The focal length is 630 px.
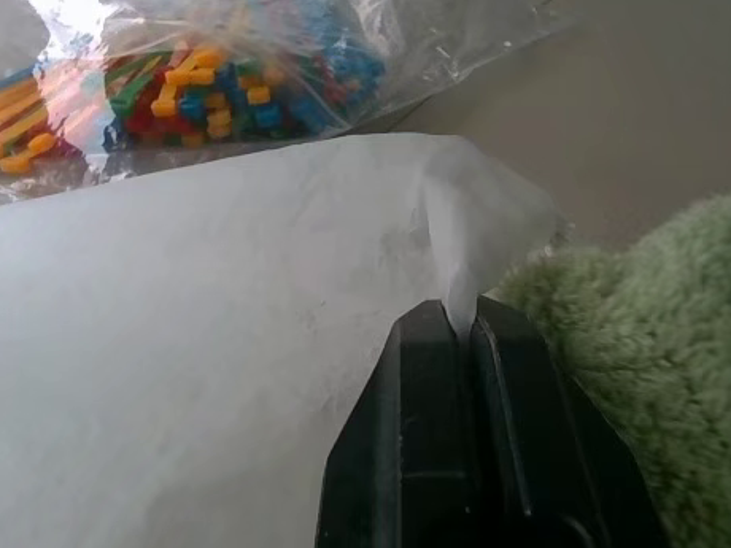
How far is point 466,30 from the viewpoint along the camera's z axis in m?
0.385

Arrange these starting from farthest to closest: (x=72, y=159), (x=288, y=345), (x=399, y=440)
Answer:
(x=72, y=159) → (x=288, y=345) → (x=399, y=440)

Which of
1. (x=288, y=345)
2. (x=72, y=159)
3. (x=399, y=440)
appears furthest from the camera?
(x=72, y=159)

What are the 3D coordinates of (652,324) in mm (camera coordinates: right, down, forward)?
(37, 7, 79)

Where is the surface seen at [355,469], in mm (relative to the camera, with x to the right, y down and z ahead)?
(-1, 20, 64)

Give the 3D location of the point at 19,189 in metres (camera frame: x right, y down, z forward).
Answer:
(-0.142, -0.035, 0.265)

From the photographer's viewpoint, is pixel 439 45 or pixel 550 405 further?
pixel 439 45

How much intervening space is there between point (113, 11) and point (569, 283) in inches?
9.75

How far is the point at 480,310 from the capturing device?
0.082m

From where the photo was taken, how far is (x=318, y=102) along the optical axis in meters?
0.294

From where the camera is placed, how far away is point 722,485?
67 millimetres

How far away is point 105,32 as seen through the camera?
0.264m

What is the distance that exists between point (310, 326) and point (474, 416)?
0.053 meters

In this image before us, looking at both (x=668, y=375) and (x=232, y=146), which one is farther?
(x=232, y=146)

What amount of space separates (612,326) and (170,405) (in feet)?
0.229

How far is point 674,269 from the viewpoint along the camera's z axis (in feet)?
0.271

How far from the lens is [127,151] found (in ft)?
0.918

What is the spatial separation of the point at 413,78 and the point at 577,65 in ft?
0.366

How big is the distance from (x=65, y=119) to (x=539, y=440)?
0.264 meters

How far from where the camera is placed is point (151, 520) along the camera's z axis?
88 mm

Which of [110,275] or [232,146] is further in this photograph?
[232,146]

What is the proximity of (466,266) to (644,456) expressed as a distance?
0.036m

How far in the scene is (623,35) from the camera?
414mm
